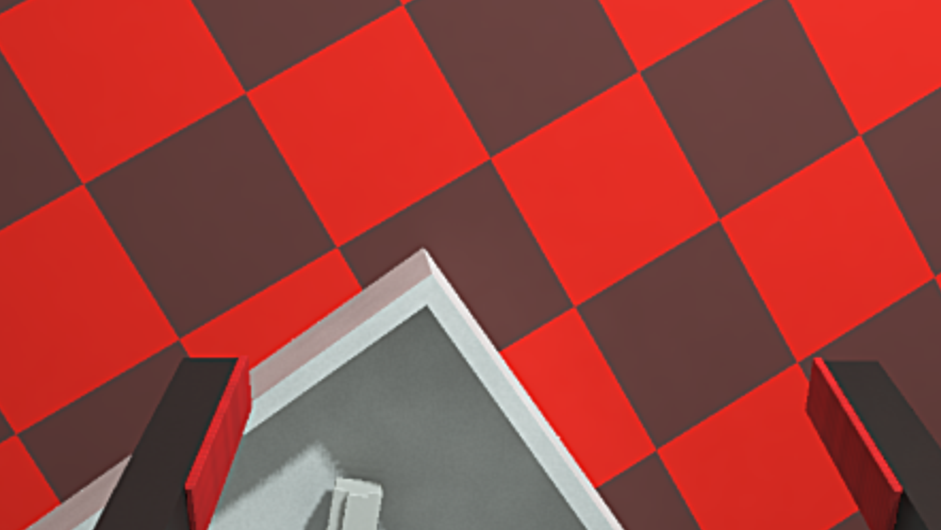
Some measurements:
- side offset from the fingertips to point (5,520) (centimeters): left: 12.4
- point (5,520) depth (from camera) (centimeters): 22.6
